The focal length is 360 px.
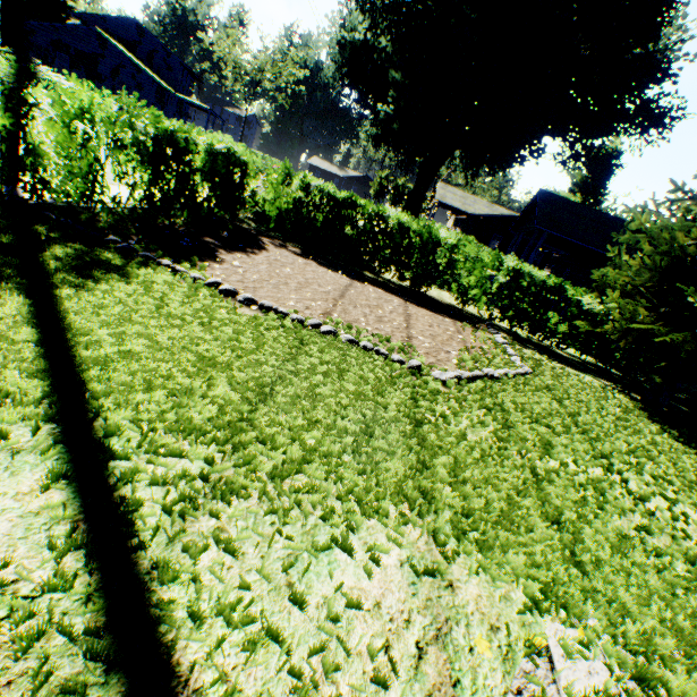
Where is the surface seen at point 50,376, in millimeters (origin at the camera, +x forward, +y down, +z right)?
(2441, 188, -1994)

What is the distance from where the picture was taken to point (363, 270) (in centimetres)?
1061

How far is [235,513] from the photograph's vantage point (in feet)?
6.78

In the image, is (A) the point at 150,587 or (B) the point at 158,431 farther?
(B) the point at 158,431

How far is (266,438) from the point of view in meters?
2.67

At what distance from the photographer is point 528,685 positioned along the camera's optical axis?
1.86 meters

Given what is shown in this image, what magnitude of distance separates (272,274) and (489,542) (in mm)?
5533

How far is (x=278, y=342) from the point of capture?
13.6 ft

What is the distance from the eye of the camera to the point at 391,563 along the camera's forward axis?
2197 millimetres

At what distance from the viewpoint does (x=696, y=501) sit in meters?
4.64

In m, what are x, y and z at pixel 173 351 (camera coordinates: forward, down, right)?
(3.24, 0.03, -1.55)

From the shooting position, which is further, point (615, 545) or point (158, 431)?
point (615, 545)

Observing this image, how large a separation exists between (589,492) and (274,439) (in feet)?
11.2

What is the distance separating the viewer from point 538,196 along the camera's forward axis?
19.3 metres

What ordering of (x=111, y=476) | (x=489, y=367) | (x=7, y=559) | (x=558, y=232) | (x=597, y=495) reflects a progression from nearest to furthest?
(x=7, y=559) → (x=111, y=476) → (x=597, y=495) → (x=489, y=367) → (x=558, y=232)

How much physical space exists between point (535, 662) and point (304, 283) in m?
6.11

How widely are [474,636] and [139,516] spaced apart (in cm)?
189

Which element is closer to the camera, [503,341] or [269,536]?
[269,536]

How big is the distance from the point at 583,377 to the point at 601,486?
17.0ft

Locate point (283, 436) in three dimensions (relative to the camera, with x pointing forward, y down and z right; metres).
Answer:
(2.79, 0.67, -0.49)

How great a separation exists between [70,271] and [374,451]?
3698 mm

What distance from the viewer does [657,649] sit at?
226 centimetres

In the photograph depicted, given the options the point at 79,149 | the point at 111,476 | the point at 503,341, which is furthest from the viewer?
the point at 503,341
